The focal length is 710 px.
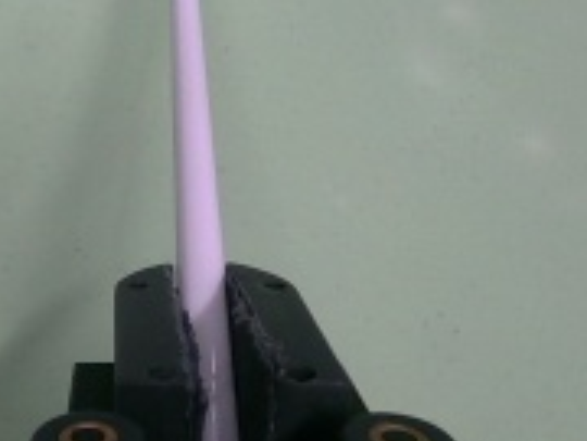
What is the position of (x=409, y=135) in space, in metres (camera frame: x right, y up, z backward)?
(0.026, 0.020, -0.183)

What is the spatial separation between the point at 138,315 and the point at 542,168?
0.135 metres

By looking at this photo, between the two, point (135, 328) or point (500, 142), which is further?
point (500, 142)

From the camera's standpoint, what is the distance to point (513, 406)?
0.156 meters

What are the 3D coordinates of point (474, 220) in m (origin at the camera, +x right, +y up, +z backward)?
(0.040, 0.000, -0.177)

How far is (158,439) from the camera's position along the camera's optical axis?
0.224 ft

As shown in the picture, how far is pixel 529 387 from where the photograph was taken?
159 millimetres

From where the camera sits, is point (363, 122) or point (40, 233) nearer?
point (40, 233)

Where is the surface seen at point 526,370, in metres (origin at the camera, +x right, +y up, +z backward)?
(0.048, -0.032, -0.161)

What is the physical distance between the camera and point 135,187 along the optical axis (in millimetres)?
153

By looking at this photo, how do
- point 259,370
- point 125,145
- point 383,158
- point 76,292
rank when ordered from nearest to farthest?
point 259,370
point 76,292
point 125,145
point 383,158

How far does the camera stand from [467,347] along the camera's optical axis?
0.522 ft

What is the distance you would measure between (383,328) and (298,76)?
66mm

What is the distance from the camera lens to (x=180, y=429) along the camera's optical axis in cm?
6.9

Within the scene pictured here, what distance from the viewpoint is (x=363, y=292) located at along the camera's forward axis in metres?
0.158

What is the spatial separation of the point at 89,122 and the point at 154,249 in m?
0.035

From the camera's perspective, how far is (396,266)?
0.538 feet

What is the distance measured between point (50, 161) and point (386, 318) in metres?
0.080

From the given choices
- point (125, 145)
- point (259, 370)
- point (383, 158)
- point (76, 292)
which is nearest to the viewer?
point (259, 370)

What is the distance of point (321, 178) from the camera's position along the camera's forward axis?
0.555 ft

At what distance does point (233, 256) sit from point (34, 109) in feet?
0.184

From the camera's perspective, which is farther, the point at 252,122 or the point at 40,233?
the point at 252,122

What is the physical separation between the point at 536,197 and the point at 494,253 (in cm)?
2.1
